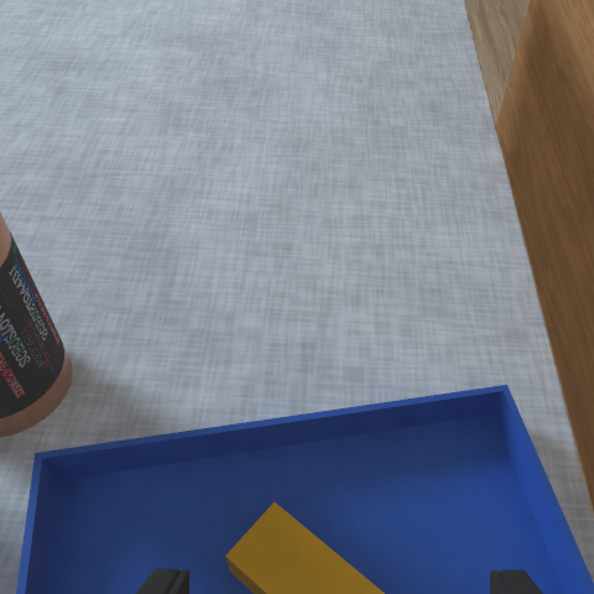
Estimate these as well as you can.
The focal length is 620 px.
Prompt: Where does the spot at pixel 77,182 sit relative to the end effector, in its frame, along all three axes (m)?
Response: left 0.18, up 0.13, forward 0.28

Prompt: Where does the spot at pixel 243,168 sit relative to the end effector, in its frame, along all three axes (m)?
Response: left 0.07, up 0.15, forward 0.30

